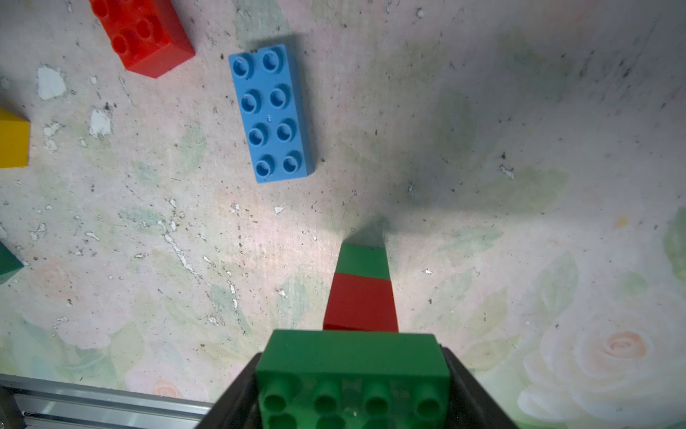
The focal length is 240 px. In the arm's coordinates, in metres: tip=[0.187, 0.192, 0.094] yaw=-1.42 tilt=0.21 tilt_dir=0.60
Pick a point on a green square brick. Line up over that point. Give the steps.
Green square brick: pixel (363, 260)
Going straight down, the gripper lands at: (347, 358)
Error right in the picture ≈ 0.005 m
Error up in the picture ≈ 0.011 m
Picture right, in the arm's axes = (cos(yaw), sin(yaw)) = (cos(-1.42), sin(-1.42)) = (0.150, -0.989)
Picture up, in the arm's axes = (-sin(yaw), cos(yaw)) = (0.989, 0.150)
Move = error right × picture right + error up × picture up = 0.005 × (0.150, -0.989) + 0.011 × (0.989, 0.150) = (0.012, -0.003) m
New position = tip + move = (0.187, 0.192) + (0.012, -0.003) = (0.199, 0.189) m
Distance to move = √(0.012² + (-0.003)²) = 0.012 m
Already lined up (within 0.02 m)? 0.012 < 0.02, so yes
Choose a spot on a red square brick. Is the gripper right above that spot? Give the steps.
Red square brick: pixel (360, 303)
Going straight down, the gripper lands at: (347, 358)
Error right in the picture ≈ 0.004 m
Error up in the picture ≈ 0.007 m
Picture right, in the arm's axes = (cos(yaw), sin(yaw)) = (cos(-1.42), sin(-1.42)) = (0.150, -0.989)
Picture up, in the arm's axes = (-sin(yaw), cos(yaw)) = (0.989, 0.150)
Move = error right × picture right + error up × picture up = 0.004 × (0.150, -0.989) + 0.007 × (0.989, 0.150) = (0.008, -0.003) m
New position = tip + move = (0.187, 0.192) + (0.008, -0.003) = (0.195, 0.189) m
Distance to move = √(0.008² + (-0.003)²) = 0.009 m
Lined up (within 0.02 m)? 0.009 < 0.02, so yes
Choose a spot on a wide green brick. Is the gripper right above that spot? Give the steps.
Wide green brick: pixel (352, 356)
Going straight down, the gripper lands at: (347, 358)
Error right in the picture ≈ 0.003 m
Error up in the picture ≈ 0.015 m
Picture right, in the arm's axes = (cos(yaw), sin(yaw)) = (cos(-1.42), sin(-1.42)) = (0.150, -0.989)
Picture up, in the arm's axes = (-sin(yaw), cos(yaw)) = (0.989, 0.150)
Move = error right × picture right + error up × picture up = 0.003 × (0.150, -0.989) + 0.015 × (0.989, 0.150) = (0.015, -0.001) m
New position = tip + move = (0.187, 0.192) + (0.015, -0.001) = (0.202, 0.191) m
Distance to move = √(0.015² + (-0.001)²) = 0.015 m
Lined up (within 0.02 m)? 0.015 < 0.02, so yes
